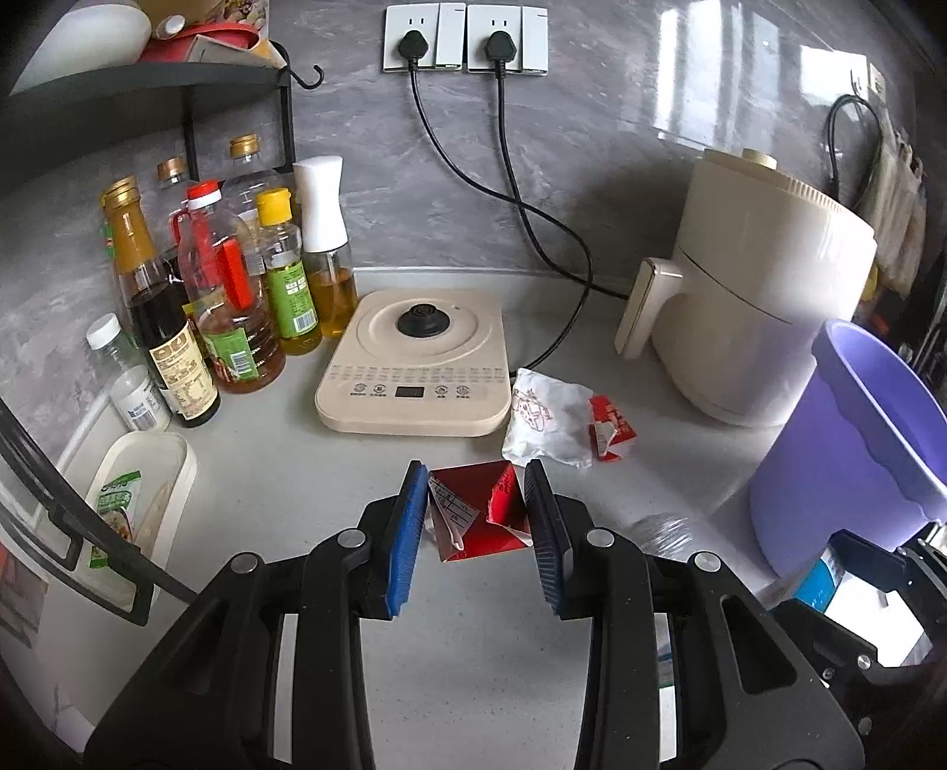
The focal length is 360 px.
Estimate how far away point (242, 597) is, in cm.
5.3
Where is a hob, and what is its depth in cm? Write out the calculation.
Position in the image: (414, 362)
Opposite edges: (331, 359), (507, 366)
Size in pixels = sqrt((507 - 331)**2 + (366 - 359)**2) = 176 px
Actual size ~ 16.7 cm
Depth = focal length * actual size / size in pixels = 360 * 16.7 / 176 = 34.2 cm
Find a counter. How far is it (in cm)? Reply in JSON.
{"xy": [248, 474], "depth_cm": 25.7}
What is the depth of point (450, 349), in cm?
35.0
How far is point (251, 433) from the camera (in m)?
0.290
